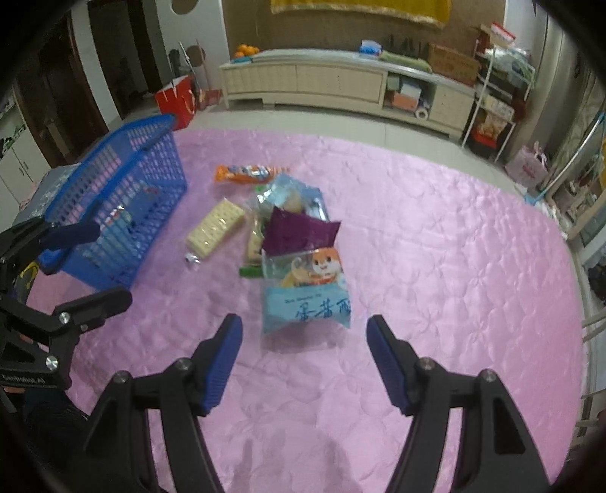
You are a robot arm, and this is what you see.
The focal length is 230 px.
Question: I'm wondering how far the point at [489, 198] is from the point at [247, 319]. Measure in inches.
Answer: It comes to 17.5 in.

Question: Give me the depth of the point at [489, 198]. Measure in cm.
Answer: The point at [489, 198] sits about 31.6 cm away.

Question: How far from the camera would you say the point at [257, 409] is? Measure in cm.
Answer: The point at [257, 409] sits about 18.1 cm away.

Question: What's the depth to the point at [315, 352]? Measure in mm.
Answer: Looks like 209 mm.

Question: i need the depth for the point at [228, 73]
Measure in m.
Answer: Roughly 1.187 m.

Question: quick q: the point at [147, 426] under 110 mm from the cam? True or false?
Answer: true

